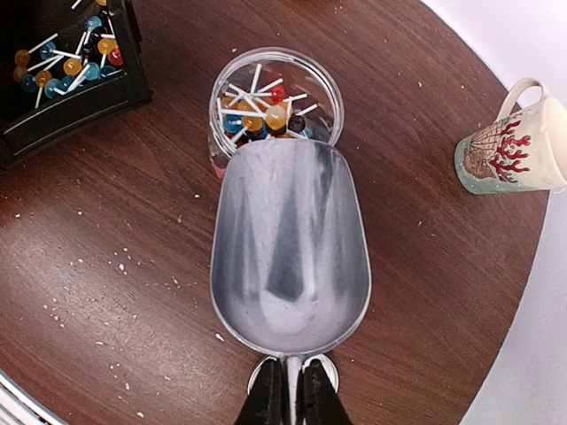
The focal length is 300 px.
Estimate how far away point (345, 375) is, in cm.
26.9
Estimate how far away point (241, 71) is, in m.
0.18
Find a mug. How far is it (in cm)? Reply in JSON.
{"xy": [518, 154], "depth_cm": 22.9}
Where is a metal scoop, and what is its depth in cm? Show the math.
Pixel: (290, 269)
Endpoints: (211, 282), (369, 282)
Size in pixels = 369 - 211 = 158 px
True size ≈ 5.9 cm
Depth = focal length * true size / size in pixels = 300 * 5.9 / 158 = 11.2 cm
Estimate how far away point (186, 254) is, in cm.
24.3
